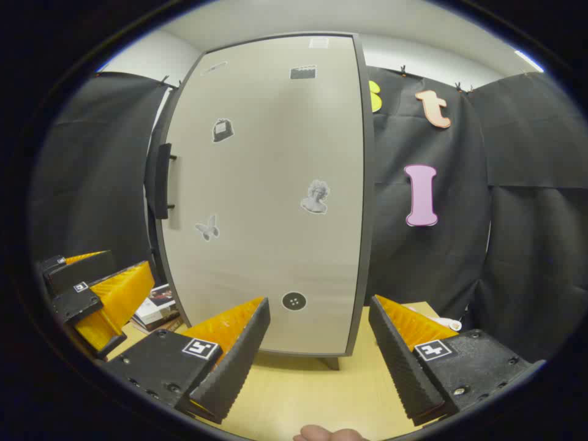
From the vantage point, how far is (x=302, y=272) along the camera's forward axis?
311 millimetres

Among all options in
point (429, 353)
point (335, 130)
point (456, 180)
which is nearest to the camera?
point (429, 353)

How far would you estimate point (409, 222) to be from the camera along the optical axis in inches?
31.21

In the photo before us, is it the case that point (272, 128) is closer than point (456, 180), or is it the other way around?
point (272, 128)

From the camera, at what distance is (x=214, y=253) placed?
1.052ft

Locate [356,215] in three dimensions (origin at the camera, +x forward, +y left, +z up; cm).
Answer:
(29.2, -9.5, 0.9)

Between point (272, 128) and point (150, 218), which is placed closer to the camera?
point (272, 128)

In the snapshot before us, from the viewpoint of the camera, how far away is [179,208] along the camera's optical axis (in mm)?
314

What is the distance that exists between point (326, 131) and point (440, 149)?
855 millimetres

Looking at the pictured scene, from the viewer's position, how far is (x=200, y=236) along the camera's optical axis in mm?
318

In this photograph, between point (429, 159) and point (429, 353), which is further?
point (429, 159)

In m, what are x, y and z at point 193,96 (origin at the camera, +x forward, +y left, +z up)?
(0.289, 0.218, 0.287)

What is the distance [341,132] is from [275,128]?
104mm

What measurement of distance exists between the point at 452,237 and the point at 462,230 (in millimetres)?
80

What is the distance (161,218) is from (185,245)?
0.240ft

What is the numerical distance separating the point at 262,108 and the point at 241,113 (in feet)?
0.122

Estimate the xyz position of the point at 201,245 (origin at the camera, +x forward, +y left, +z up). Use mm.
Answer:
(321, 166, -49)

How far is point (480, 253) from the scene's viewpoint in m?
0.739

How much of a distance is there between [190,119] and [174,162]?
0.322 ft

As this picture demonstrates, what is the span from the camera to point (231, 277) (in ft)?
1.063

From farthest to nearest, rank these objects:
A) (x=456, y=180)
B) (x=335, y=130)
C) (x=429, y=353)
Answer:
(x=456, y=180) → (x=335, y=130) → (x=429, y=353)

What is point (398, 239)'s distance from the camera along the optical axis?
807 millimetres

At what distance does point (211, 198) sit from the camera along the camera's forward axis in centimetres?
30.8
